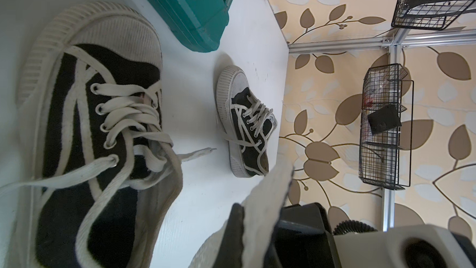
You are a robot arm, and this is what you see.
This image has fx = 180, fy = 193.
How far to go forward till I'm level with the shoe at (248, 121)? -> about 24.2 centimeters
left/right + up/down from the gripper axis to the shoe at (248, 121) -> 0.4 centimeters to the right, then 8.9 centimeters down
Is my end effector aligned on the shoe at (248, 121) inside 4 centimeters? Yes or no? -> no
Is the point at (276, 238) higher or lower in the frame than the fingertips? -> lower
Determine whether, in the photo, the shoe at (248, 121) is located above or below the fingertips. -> above
